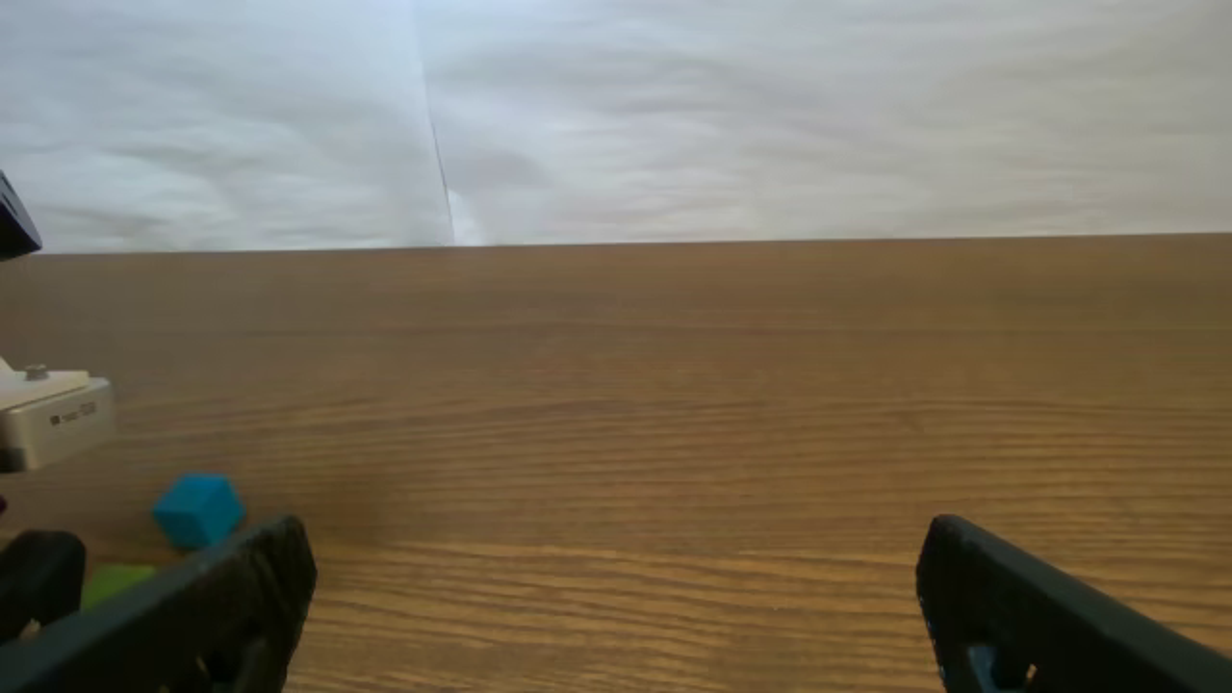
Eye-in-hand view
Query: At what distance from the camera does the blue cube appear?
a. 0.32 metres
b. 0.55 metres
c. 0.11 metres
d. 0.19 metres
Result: a
